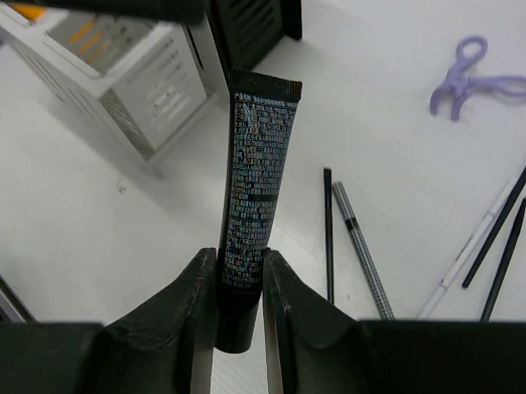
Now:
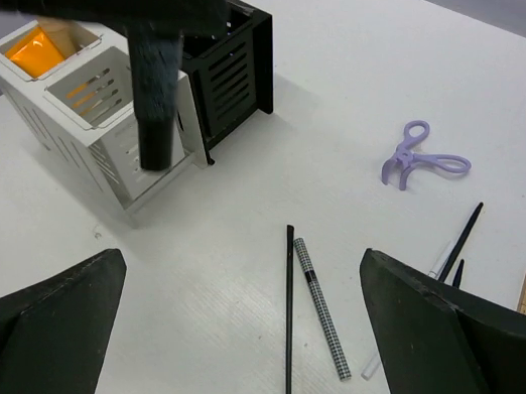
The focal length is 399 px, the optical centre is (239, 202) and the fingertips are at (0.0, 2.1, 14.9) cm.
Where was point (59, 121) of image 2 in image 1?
[65, 71]
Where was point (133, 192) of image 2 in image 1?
[154, 143]
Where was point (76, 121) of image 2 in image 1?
[82, 69]
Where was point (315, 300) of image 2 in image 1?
[358, 250]
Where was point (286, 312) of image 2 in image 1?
[326, 264]
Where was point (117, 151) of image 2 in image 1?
[132, 99]
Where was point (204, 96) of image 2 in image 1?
[223, 26]
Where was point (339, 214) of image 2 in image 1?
[381, 152]
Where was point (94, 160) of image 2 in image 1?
[106, 112]
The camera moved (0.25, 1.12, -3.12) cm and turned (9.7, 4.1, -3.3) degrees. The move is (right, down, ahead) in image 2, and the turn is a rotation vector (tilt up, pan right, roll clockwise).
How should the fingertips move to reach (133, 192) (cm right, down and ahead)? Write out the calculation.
In image 1: (154, 143)
Lens distortion: small, but the point shifts too little to triangulate reliably
Depth by eye ≈ 38.8 cm
Right of the camera = (x - centre x) × depth / focal length = (133 - 239) × 38.8 / 399 = -10.3 cm
Down from the camera = (y - centre y) × depth / focal length = (192 - 202) × 38.8 / 399 = -1.0 cm
Offset = (right, down, depth) - fingertips = (-10.3, -1.0, 38.8) - (0.0, 2.1, 14.9) = (-10.3, -3.1, 23.9) cm
Would closing now pinch that exact spot? no
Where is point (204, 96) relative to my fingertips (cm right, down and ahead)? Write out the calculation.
In image 1: (223, 26)
Lens distortion: small
Corrected for the turn = (223, 26) rotated by (-9.7, -4.1, 3.3) degrees = (204, 100)
Shift in y = 100 - 96 = 4 px, too small to triangulate
Depth by eye ≈ 38.0 cm
Right of the camera = (x - centre x) × depth / focal length = (204 - 239) × 38.0 / 399 = -3.3 cm
Down from the camera = (y - centre y) × depth / focal length = (96 - 202) × 38.0 / 399 = -10.1 cm
Offset = (right, down, depth) - fingertips = (-3.3, -10.1, 38.0) - (0.0, 2.1, 14.9) = (-3.3, -12.2, 23.1) cm
Would closing now pinch that exact spot? no
